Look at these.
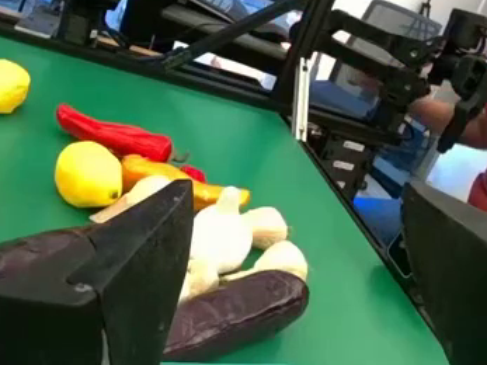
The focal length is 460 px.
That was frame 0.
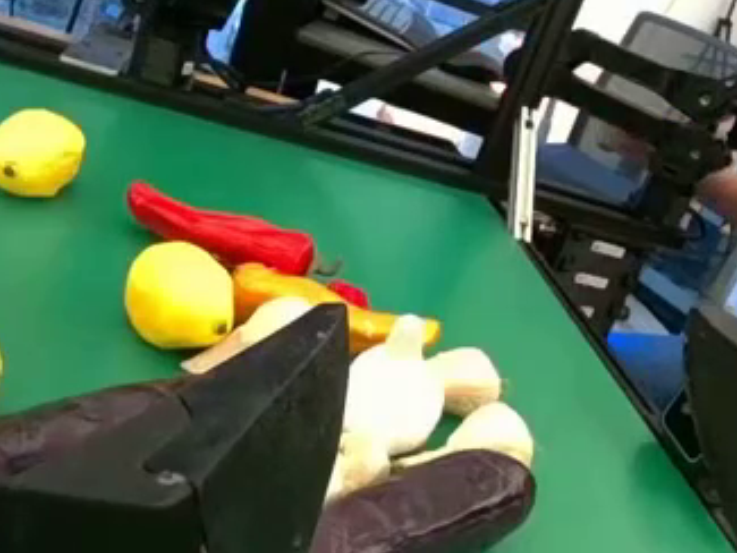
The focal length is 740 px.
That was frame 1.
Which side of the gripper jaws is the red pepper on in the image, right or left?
Left
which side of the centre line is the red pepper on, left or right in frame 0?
Left
